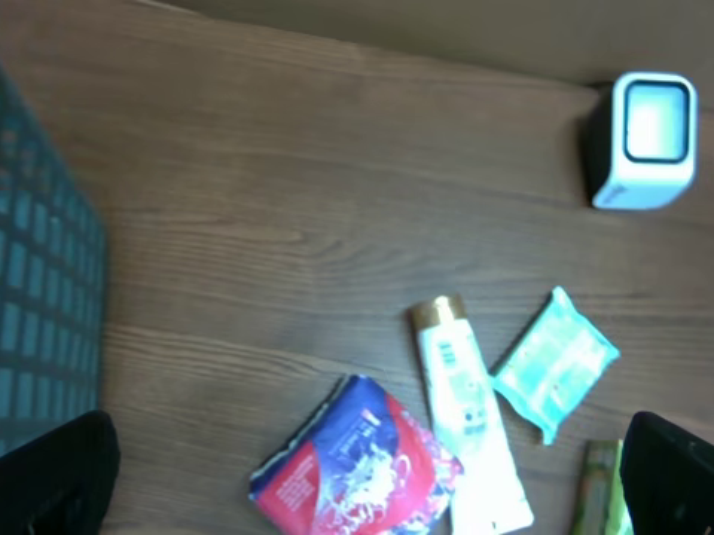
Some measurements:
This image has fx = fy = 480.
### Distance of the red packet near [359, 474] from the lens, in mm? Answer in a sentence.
The camera is 374 mm from the red packet near [359, 474].

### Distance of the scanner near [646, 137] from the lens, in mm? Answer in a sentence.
The camera is 485 mm from the scanner near [646, 137].

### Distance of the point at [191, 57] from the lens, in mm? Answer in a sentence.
The camera is 560 mm from the point at [191, 57].

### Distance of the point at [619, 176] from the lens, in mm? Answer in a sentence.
The camera is 486 mm from the point at [619, 176].

